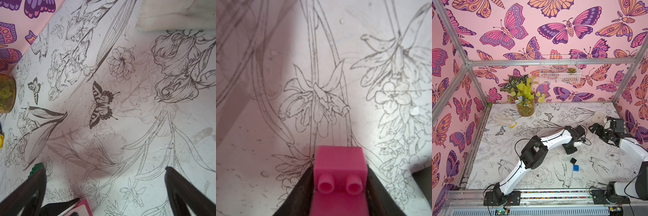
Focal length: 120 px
The pink brick at (x=339, y=160) is the target. How far do I shift sideways and vertically to align (inches)? Answer: It needs 0.0 in to the left and 0.9 in up.
Could you estimate how far the pink brick at (x=339, y=160) is from the camera (inches)? Answer: 3.1 in.
